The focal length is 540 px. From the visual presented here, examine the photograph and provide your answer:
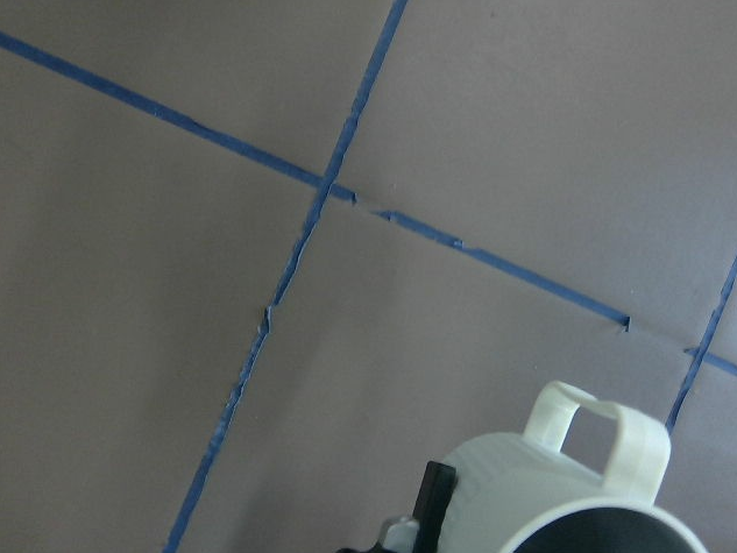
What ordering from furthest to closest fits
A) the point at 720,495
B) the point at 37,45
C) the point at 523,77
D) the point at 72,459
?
the point at 720,495
the point at 523,77
the point at 72,459
the point at 37,45

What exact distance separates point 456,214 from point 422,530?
0.263 metres

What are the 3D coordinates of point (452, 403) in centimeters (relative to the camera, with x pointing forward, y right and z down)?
(46.5, 7.2, 10.9)

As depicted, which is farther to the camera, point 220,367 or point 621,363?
point 621,363

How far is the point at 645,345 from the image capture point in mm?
505

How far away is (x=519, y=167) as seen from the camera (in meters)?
0.461

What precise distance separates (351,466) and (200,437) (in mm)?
124

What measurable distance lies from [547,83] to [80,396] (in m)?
0.446

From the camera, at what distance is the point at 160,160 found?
395mm

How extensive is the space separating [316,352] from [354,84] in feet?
0.698

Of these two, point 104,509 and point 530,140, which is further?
point 530,140

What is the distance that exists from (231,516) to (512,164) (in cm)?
36.8

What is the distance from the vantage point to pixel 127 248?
39.5 centimetres

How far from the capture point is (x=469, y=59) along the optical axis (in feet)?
1.451

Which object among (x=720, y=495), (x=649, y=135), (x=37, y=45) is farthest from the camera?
(x=720, y=495)

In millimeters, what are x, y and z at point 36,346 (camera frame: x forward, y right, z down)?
(386, -237, 50)

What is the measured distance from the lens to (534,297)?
0.474 meters

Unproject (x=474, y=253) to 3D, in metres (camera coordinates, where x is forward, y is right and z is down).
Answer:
(0.458, 0.090, -0.020)

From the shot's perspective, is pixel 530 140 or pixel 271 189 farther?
pixel 530 140

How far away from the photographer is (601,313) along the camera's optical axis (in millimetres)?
491

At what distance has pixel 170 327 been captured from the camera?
40.6cm

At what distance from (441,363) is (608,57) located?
0.993 ft

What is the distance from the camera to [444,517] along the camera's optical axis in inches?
10.24
